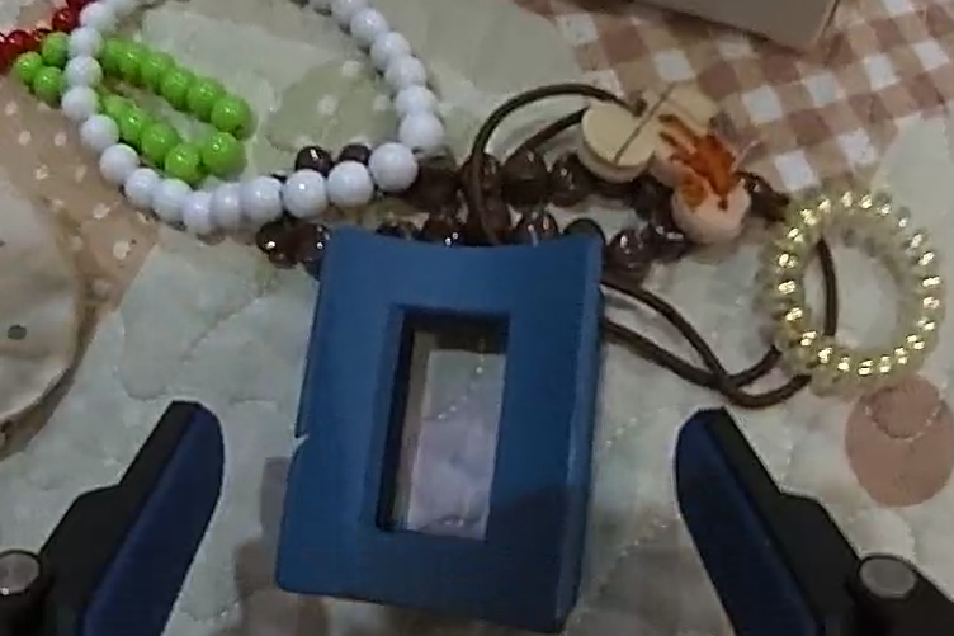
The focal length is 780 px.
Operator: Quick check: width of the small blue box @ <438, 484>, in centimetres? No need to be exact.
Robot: Something like 5 cm.
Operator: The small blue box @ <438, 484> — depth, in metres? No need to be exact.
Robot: It's 0.14 m away.
